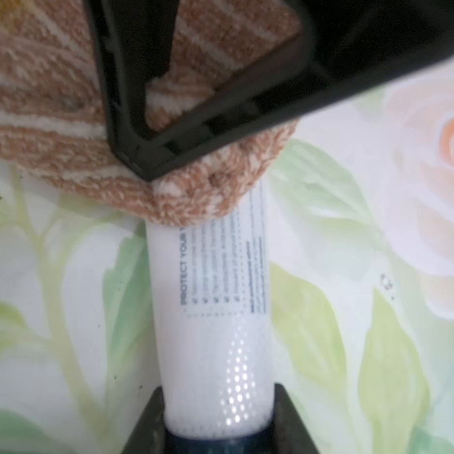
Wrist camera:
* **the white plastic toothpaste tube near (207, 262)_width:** 32 mm
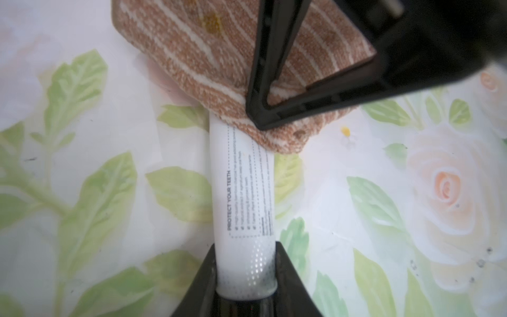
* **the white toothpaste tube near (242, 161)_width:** 31 mm
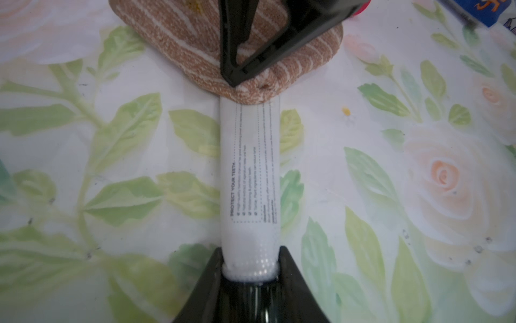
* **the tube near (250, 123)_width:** 35 mm
